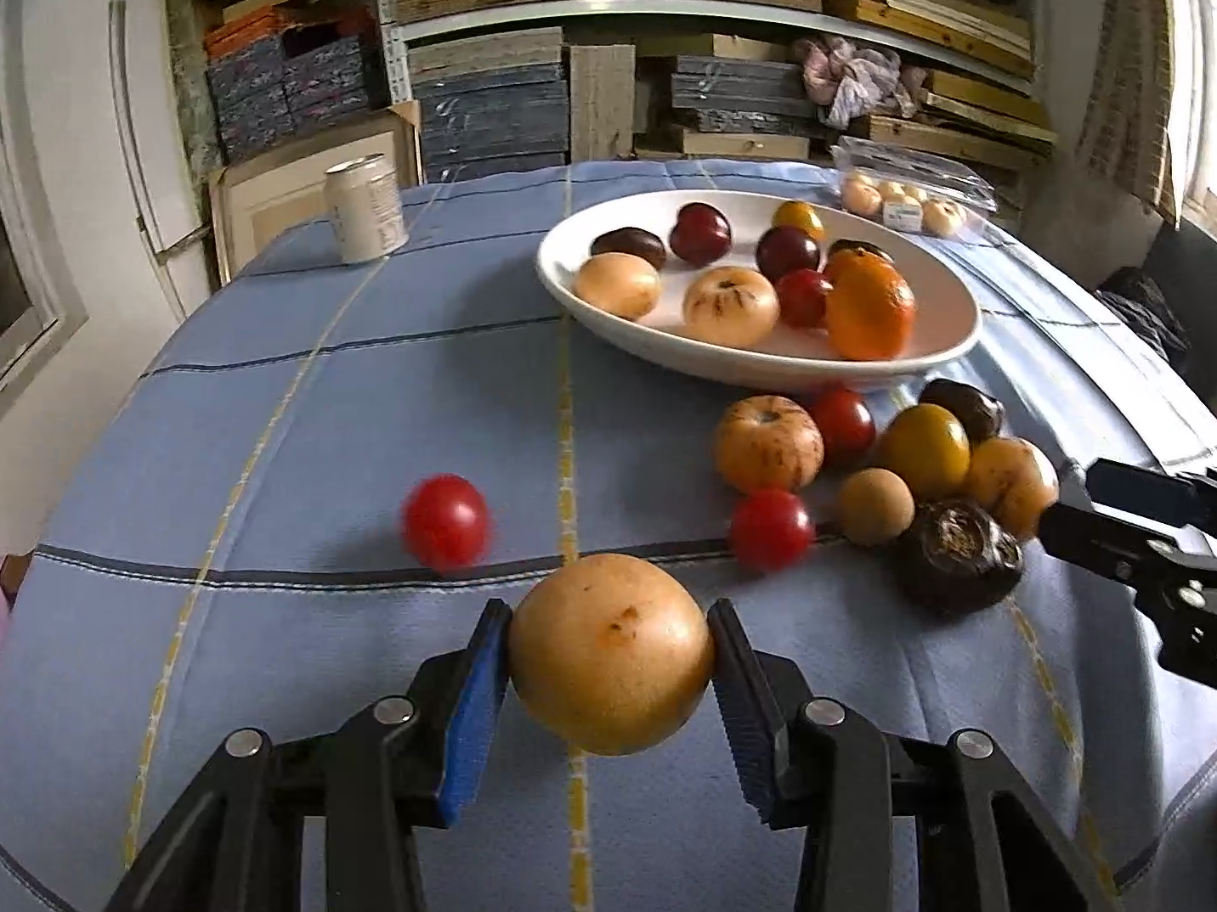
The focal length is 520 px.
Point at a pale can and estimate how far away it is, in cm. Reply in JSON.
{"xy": [360, 190], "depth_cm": 33.6}
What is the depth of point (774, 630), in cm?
14.9
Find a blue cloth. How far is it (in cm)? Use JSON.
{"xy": [218, 577], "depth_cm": 16.6}
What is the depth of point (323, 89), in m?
0.96
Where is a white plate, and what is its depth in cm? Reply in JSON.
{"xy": [563, 248], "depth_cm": 28.6}
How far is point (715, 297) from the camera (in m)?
0.21
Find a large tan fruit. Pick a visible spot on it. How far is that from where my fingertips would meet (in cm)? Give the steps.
Where the fingertips would meet: pixel (611, 616), depth ≈ 13.1 cm
Large tan fruit: pixel (610, 646), depth ≈ 9.6 cm
Forward = object depth − fingertip depth = 9.6 − 13.1 = -3.5 cm
Right of the fingertips ≈ 0.0 cm
Down from the fingertips ≈ -0.3 cm
Total distance = √(forward² + right² + down²) = √((-3.5)² + 0.0² + (-0.3)²) = 3.5 cm
